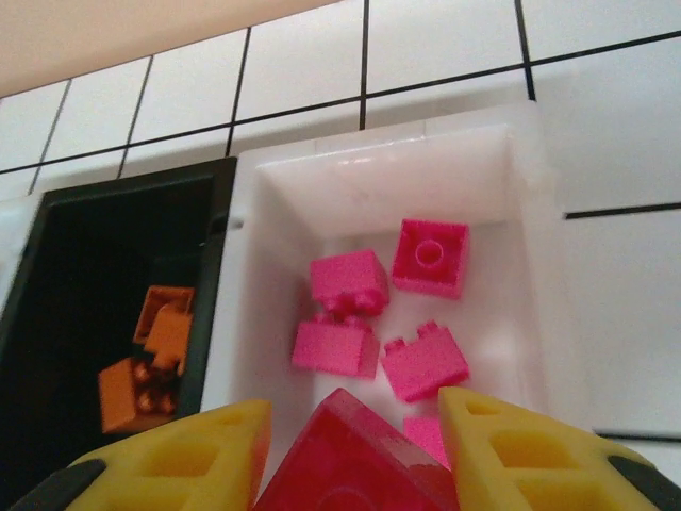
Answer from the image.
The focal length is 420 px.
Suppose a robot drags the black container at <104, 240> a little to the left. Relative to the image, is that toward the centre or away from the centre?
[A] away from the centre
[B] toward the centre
[A]
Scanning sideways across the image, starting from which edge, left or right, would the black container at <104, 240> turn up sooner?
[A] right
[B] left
[B]
